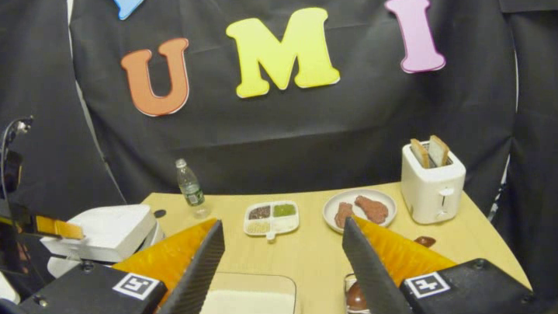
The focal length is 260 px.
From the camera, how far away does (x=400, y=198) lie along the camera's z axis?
2.259ft

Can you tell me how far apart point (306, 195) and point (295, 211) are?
0.11 metres

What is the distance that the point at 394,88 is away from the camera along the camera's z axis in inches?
29.82

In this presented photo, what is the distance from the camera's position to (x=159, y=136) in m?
0.95

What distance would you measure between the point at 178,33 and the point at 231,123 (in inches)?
17.71

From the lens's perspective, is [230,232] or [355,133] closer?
[230,232]

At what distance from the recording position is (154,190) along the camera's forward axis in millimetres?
1065

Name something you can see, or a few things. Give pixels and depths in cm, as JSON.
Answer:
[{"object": "wooden table", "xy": [318, 252], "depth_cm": 56.9}, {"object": "chopstick holder", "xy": [356, 301], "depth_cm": 34.1}]

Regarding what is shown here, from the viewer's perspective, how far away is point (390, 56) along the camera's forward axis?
721 mm

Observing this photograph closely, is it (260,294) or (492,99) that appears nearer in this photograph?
(260,294)

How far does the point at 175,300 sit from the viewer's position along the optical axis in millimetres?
71

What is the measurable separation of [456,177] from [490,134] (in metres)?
0.56

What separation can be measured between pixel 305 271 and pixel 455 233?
1.241 ft

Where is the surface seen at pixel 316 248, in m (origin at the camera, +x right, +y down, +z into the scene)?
(0.091, 0.262, 0.584)

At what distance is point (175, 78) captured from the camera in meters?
0.85

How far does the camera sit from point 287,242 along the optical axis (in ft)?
2.06

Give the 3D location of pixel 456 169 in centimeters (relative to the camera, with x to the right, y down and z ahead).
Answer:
(41.0, 4.9, 47.3)
